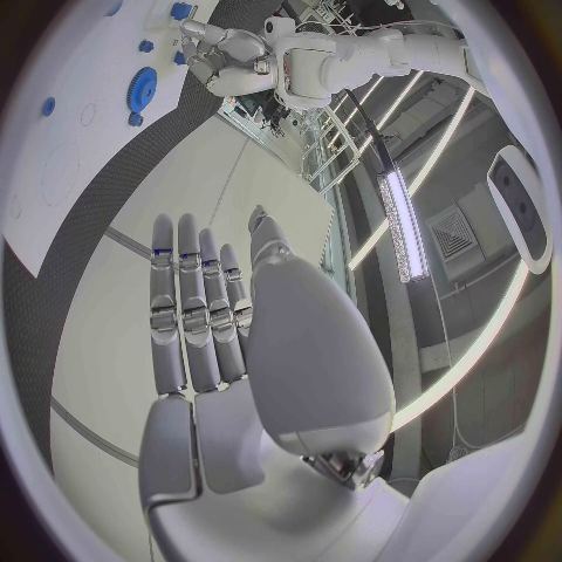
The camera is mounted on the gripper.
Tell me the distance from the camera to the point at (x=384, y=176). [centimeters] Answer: 52 cm
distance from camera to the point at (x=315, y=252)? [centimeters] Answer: 141 cm
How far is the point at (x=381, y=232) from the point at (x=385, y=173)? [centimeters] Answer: 117 cm
